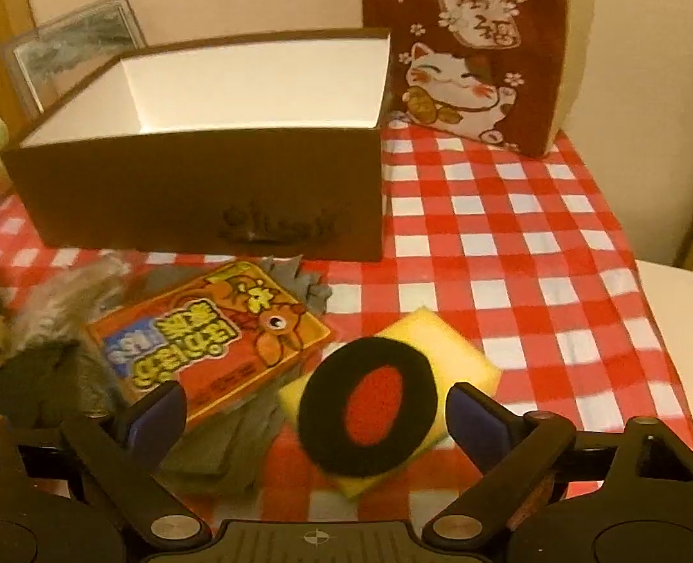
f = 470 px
[request] The spot at (227, 9) vs the spot at (55, 249): how much deeper into the scene is the first? Roughly is fine.
[reply] I'd say 22 centimeters.
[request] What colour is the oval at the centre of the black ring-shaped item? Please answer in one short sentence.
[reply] The oval at the centre is red.
[request] Along the viewing direction, how far away is the yellow sponge at (455, 357)? Roughly is fine.
[reply] The yellow sponge at (455, 357) sits about 27 centimeters away.
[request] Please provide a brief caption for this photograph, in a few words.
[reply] Gripper above assorted items on a checked tablecloth
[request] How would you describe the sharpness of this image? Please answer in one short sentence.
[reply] The image is somewhat soft and lacks fine detail.
[request] Which one is farther, camera-wise: the spot at (198, 174) or the spot at (182, 448)?
[reply] The spot at (198, 174), it's more distant.
